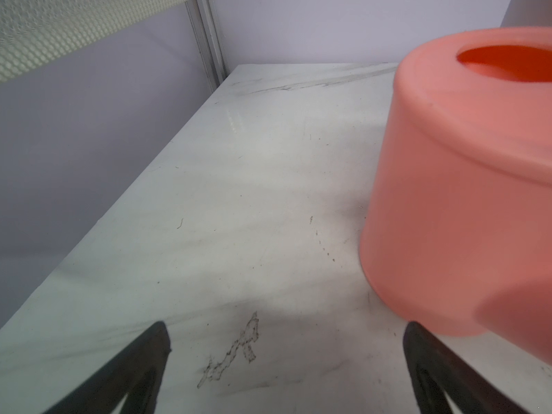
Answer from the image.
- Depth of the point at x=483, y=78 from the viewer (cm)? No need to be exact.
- around 7 cm
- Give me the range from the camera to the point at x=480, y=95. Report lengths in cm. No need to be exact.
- around 7 cm
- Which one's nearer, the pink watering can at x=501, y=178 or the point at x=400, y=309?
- the pink watering can at x=501, y=178
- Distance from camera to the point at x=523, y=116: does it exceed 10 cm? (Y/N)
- N
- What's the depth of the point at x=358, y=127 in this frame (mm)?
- around 268 mm
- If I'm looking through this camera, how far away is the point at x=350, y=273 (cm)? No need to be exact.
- around 16 cm
